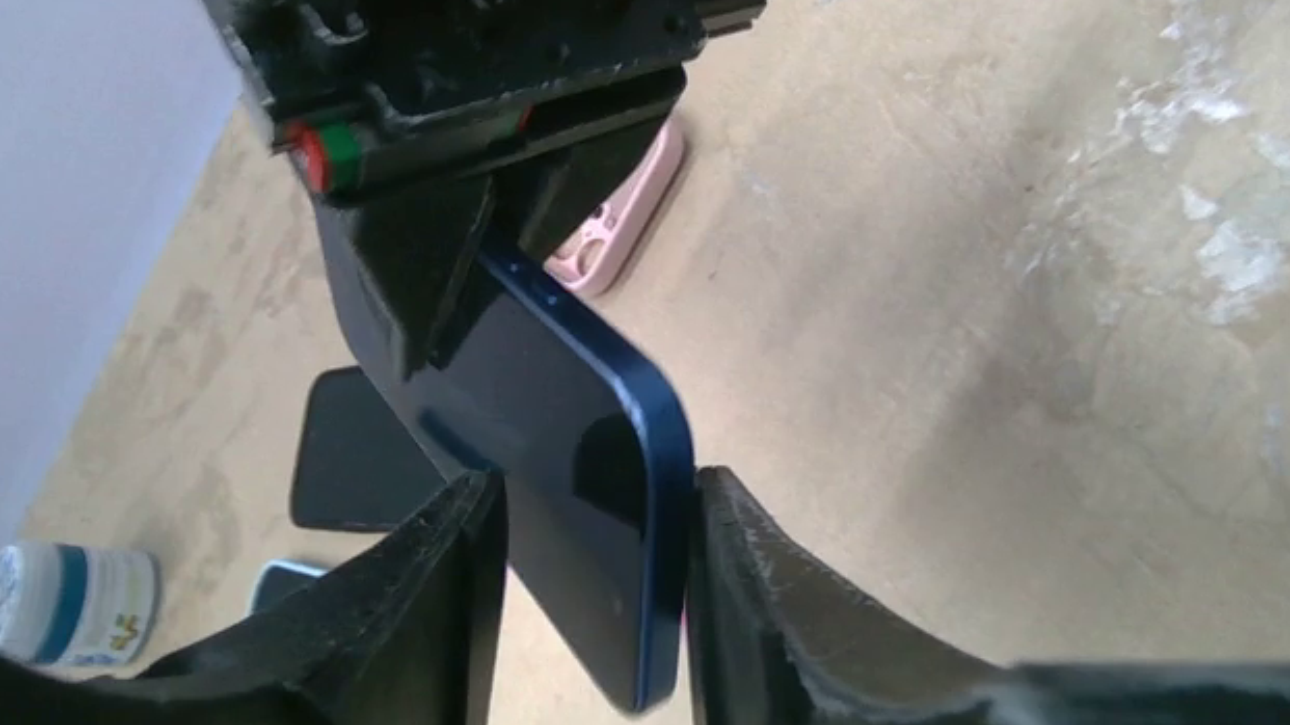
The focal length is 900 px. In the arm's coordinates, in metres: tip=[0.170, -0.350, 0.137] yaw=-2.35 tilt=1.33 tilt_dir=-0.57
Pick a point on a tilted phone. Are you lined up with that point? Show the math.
Tilted phone: pixel (584, 431)
Going straight down, the gripper lands at: (598, 485)
Offset right in the picture ≈ 0.010 m
Offset up in the picture ≈ 0.004 m
Picture right, in the arm's axes = (cos(yaw), sin(yaw)) = (cos(-2.35), sin(-2.35)) = (-0.703, -0.711)
Picture up, in the arm's axes = (-sin(yaw), cos(yaw)) = (0.711, -0.703)
Move = offset right * picture right + offset up * picture up = 0.010 * (-0.703, -0.711) + 0.004 * (0.711, -0.703) = (-0.004, -0.010) m
Target = tip + move = (0.170, -0.350) + (-0.004, -0.010) = (0.166, -0.360) m
Length of the move = sqrt((-0.004)^2 + (-0.010)^2) = 0.011 m
Lined up (within 0.02 m)? 0.011 < 0.02, so yes
